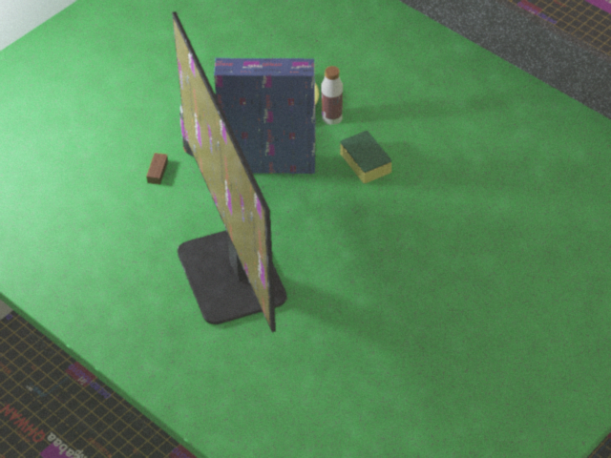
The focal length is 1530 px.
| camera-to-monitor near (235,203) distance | 9 feet |
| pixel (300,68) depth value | 10 feet |
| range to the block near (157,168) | 10 feet |
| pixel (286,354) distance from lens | 9 feet |
